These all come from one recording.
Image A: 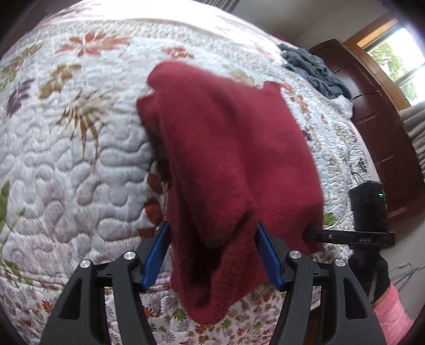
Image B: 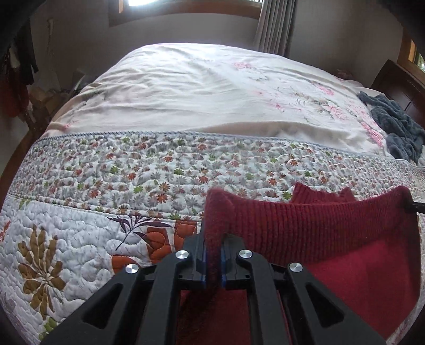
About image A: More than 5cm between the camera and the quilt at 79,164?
Yes.
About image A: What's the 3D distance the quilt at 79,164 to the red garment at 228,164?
Around 13.6cm.
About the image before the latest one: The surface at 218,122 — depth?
Around 12.4cm.
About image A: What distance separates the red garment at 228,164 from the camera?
Around 11.2cm.
